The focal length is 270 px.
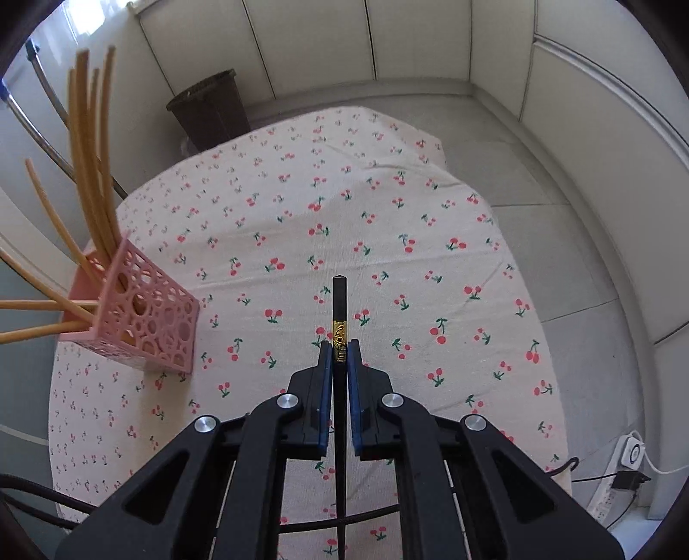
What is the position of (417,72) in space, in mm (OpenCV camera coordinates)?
(312, -848, 775)

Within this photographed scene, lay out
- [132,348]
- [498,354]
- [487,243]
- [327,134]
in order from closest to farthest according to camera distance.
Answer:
1. [132,348]
2. [498,354]
3. [487,243]
4. [327,134]

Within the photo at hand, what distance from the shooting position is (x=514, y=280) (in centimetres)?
18.0

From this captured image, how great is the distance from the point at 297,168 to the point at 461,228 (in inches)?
7.26

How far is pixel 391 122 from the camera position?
32.7cm

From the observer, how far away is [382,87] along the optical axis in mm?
853

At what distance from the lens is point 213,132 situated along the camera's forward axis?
2.286ft

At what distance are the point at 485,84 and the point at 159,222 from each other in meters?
1.122

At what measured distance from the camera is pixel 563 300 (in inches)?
15.92

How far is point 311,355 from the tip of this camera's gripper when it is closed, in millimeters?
56

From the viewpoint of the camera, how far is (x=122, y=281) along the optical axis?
12.9cm

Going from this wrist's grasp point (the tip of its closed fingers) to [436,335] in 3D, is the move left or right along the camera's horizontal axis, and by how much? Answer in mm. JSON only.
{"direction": "right", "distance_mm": 65}

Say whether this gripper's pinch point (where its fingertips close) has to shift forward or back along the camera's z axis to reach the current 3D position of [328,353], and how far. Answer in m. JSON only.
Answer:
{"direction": "back", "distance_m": 0.020}

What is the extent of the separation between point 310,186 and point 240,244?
0.090 meters

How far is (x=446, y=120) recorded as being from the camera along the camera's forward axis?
756 millimetres

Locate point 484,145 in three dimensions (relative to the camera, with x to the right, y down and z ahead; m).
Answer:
(0.455, -0.438, 0.663)

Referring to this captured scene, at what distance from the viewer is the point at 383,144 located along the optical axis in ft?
0.877

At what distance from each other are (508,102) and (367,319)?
93.7 centimetres

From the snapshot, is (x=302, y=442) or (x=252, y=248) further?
(x=252, y=248)

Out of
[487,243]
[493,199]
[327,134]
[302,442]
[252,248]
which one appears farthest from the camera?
[493,199]

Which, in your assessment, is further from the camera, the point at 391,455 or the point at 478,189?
the point at 478,189

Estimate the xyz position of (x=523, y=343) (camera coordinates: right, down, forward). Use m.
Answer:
(0.133, 0.043, 0.155)

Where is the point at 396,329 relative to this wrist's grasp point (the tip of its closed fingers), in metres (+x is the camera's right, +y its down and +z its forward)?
(0.038, -0.006, 0.049)

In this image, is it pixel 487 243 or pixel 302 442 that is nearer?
pixel 302 442

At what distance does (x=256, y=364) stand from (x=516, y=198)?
0.688m

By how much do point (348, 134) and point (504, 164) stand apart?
0.592m

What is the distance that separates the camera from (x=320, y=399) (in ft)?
0.257
